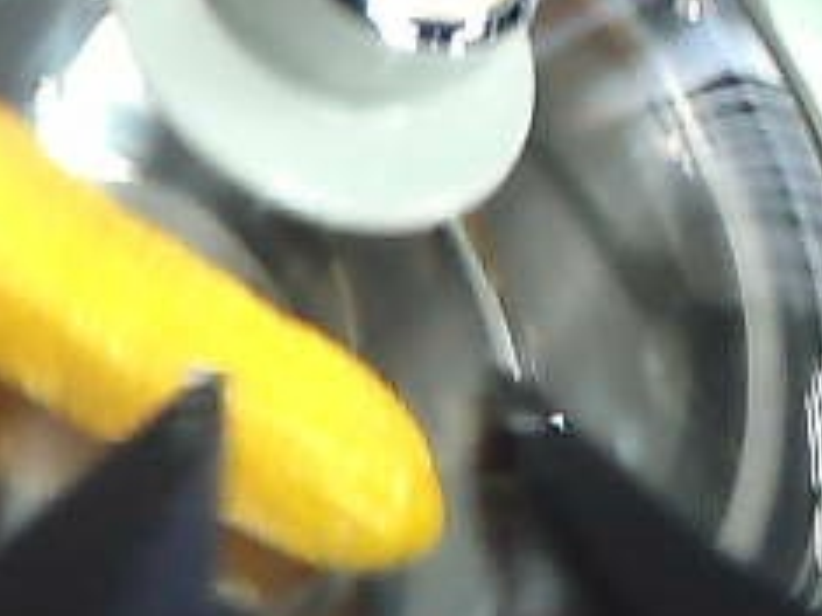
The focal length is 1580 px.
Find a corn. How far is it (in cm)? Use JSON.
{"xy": [124, 323], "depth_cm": 29.1}
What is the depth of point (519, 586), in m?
0.112
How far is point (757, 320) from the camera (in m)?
0.297
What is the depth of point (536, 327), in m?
0.331
